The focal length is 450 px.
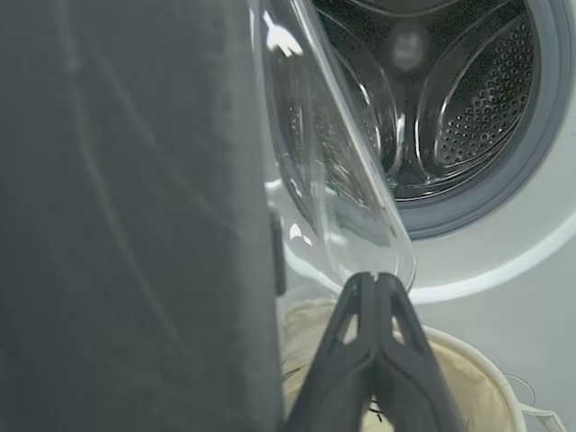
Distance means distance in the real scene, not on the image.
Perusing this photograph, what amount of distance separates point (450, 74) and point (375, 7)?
0.540 ft

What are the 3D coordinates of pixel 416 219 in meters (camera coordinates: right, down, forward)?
(0.144, 0.005, 0.497)

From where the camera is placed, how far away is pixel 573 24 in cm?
36.4

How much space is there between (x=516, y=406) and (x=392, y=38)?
591 mm

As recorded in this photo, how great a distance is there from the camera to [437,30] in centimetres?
71.3

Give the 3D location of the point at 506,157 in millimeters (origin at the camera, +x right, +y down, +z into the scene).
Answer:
(223, -61, 436)

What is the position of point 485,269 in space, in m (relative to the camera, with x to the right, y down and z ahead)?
(0.227, 0.064, 0.492)

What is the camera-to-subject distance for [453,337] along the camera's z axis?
1.638 feet

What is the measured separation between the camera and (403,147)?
0.80m

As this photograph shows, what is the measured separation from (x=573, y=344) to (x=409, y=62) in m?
0.51

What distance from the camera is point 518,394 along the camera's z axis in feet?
1.77

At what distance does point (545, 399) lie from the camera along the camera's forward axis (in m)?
0.53

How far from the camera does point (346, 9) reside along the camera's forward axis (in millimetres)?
739

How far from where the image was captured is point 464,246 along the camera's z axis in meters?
0.49

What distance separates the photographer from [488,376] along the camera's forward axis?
457mm

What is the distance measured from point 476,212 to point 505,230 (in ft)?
0.13
